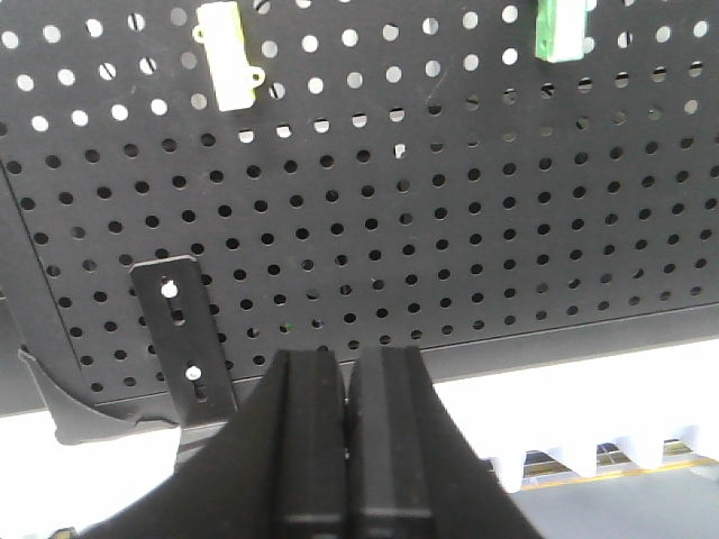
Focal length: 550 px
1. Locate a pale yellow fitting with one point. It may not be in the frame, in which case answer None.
(227, 55)
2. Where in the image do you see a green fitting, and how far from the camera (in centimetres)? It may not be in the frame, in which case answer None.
(562, 29), 20 centimeters
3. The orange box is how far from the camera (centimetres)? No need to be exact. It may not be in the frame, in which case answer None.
None
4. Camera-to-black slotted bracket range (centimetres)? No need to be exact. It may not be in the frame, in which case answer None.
26 centimeters
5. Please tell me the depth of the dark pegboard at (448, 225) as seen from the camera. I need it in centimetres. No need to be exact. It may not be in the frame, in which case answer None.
25 centimeters
